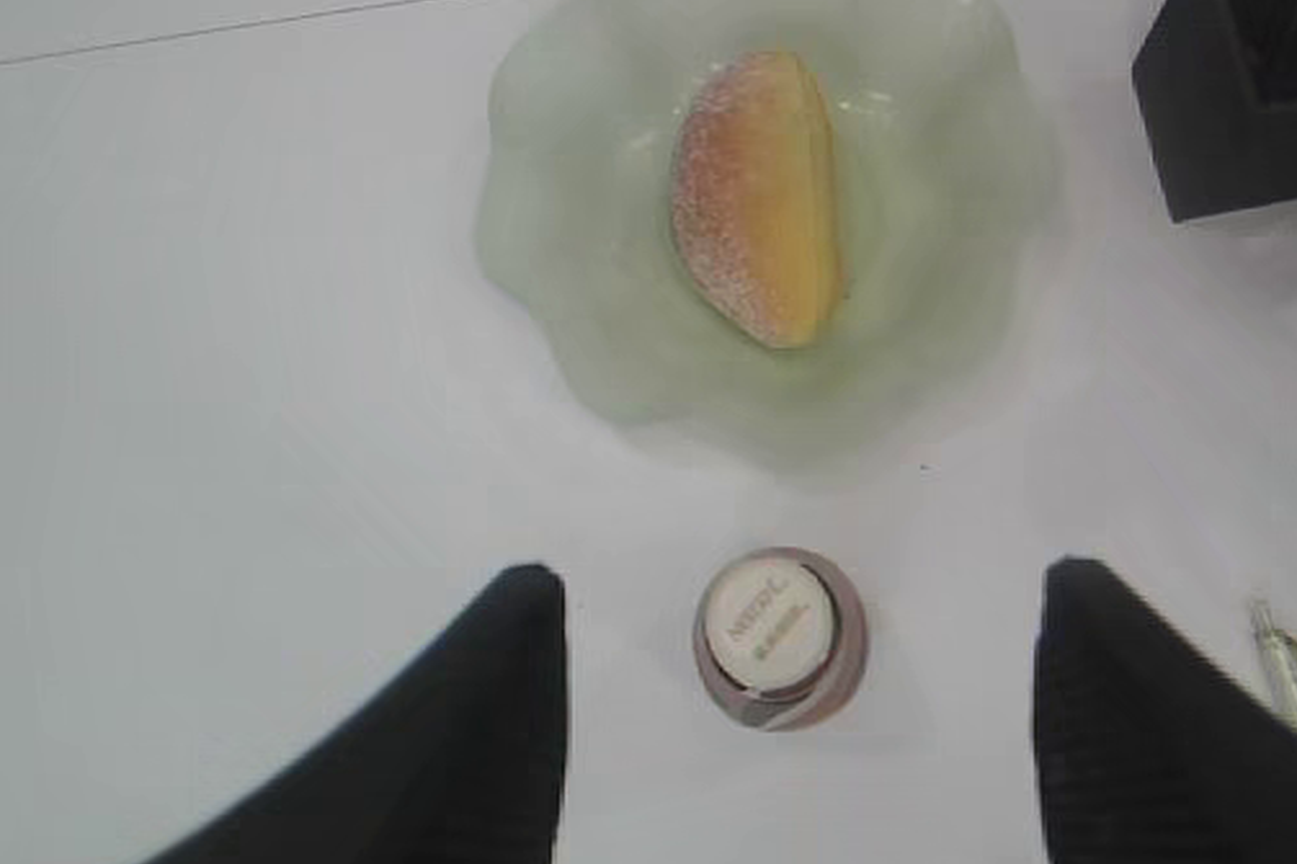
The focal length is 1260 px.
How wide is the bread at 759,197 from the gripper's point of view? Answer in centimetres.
Just about 6 cm.
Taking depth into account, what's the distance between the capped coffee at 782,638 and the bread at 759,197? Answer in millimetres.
Around 191 mm.
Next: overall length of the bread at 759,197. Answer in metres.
close to 0.11 m
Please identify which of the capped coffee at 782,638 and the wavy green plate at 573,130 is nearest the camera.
Going with the capped coffee.
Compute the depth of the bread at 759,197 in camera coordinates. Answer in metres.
Around 0.46 m.
